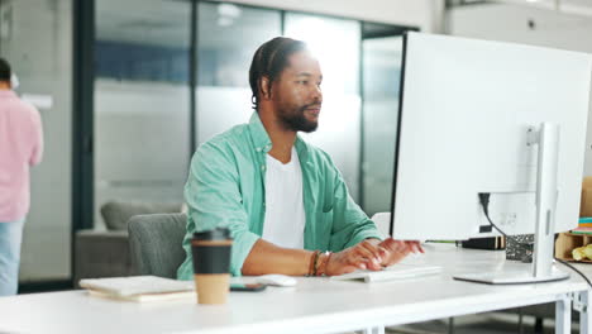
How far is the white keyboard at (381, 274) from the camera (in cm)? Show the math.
Edges: (334, 279), (443, 268)
Real size ≈ 26.8 cm
Apparent size = √((443 - 334)² + (279 - 268)²) = 110 px
Focal length ≈ 970 px
Depth = focal length × real size / apparent size = 970 × 26.8 / 110 = 236.3 cm
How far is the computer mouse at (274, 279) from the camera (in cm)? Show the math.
Edges: (256, 278), (297, 282)
Real size ≈ 9.5 cm
Apparent size = √((297 - 256)² + (282 - 278)²) = 41 px
Depth = focal length × real size / apparent size = 970 × 9.5 / 41 = 224.8 cm
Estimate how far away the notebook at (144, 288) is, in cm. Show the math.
Edges: (81, 288), (195, 288)
Real size ≈ 24.3 cm
Apparent size = 195 - 81 = 114 px
Depth = focal length × real size / apparent size = 970 × 24.3 / 114 = 206.8 cm
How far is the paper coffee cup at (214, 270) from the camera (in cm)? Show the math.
Edges: (212, 228), (212, 304)
Real size ≈ 14.8 cm
Apparent size = 304 - 228 = 76 px
Depth = focal length × real size / apparent size = 970 × 14.8 / 76 = 188.9 cm
